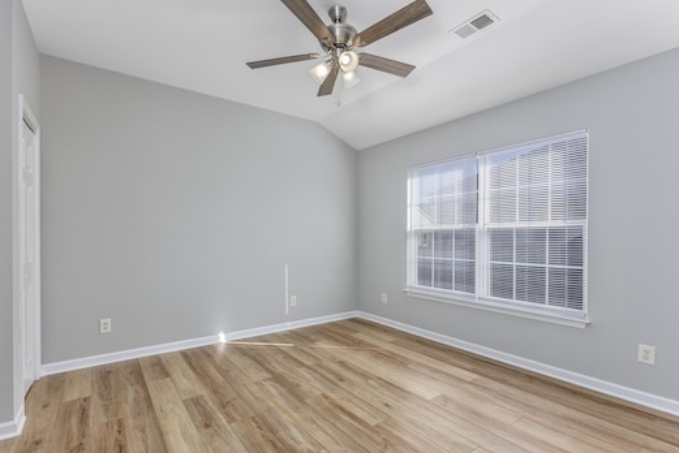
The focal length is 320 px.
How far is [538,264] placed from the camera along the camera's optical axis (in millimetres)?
2979

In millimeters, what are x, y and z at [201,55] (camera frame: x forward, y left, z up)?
(2770, 1210, 1480)

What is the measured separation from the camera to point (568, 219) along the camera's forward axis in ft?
9.21

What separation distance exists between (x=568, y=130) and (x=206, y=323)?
3.86 m

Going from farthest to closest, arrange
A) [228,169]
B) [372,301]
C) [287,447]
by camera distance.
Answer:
[372,301]
[228,169]
[287,447]

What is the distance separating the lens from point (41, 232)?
2.54 meters

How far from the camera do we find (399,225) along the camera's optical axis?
4.25 m

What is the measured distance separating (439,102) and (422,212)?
1.27m

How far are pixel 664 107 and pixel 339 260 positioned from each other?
11.2ft

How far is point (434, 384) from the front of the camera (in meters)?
2.62

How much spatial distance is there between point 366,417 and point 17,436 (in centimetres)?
214

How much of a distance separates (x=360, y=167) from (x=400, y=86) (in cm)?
162

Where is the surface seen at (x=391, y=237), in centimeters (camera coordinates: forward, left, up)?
(434, -68, -16)

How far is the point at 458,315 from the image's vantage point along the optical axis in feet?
11.5

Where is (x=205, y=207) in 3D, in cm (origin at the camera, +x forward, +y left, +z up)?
(344, 149, 20)

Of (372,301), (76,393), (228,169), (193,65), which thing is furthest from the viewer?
(372,301)

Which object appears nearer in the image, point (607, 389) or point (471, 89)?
point (607, 389)

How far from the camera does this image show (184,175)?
10.9 feet

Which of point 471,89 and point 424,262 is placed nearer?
point 471,89

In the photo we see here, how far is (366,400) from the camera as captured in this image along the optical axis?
7.65 feet

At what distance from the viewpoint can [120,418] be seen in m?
1.97

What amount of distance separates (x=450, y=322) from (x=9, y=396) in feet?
12.1
